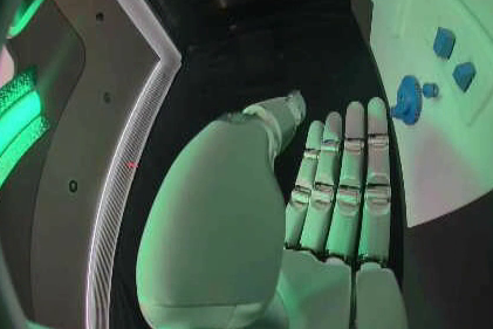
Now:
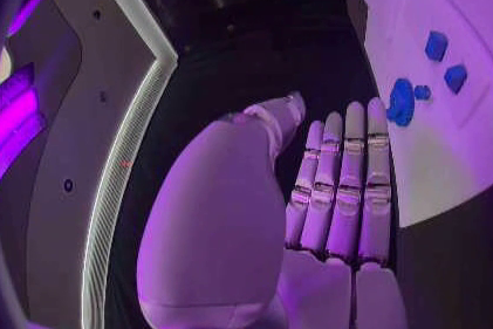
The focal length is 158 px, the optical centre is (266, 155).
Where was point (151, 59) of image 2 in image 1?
[155, 59]
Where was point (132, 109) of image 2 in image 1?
[136, 110]
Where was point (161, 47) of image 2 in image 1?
[164, 47]
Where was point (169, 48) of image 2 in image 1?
[172, 48]
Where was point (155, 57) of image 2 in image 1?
[158, 58]
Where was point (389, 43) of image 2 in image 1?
[395, 40]
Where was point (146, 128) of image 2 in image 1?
[150, 128]
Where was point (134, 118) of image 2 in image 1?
[137, 119]
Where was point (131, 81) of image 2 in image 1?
[135, 82]
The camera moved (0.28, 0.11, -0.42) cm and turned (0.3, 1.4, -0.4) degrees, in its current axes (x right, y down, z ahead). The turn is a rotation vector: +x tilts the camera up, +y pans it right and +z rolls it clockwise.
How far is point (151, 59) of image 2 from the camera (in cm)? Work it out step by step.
In image 1: (155, 59)
Lens distortion: too large to triangulate
Depth by eye: about 133.2 cm
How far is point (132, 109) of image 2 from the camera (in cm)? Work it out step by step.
In image 1: (136, 110)
Lens distortion: too large to triangulate
Depth by eye: about 121.4 cm
